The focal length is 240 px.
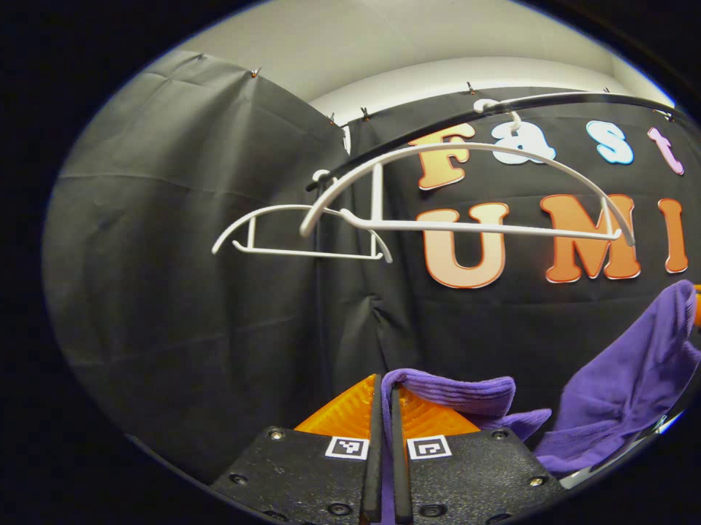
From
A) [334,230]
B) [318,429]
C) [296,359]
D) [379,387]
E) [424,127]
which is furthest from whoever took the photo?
[334,230]

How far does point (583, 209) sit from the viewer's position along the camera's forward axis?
0.400 meters

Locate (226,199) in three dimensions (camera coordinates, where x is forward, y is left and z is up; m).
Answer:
(0.515, 0.320, 0.178)

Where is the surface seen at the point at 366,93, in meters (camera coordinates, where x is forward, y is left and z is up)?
(1.544, -0.057, 1.690)

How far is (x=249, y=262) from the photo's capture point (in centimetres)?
55.6

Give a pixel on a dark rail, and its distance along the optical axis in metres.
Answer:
[454, 121], 0.212 metres

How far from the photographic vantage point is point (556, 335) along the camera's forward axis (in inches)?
17.86

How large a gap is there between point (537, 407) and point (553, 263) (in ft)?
1.819

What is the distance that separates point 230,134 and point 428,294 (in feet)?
2.818

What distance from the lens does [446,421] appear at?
73mm

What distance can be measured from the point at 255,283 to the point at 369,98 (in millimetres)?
1927

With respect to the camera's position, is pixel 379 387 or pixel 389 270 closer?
pixel 379 387

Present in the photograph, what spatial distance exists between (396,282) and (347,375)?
42.8 cm

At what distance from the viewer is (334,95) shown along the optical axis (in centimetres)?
182.6

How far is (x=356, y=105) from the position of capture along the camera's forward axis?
1.606m

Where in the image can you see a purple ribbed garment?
[616,386]

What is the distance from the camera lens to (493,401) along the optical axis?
0.267 ft

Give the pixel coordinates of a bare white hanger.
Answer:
[463, 193]

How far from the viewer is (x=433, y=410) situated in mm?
87

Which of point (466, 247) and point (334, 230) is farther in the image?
point (334, 230)
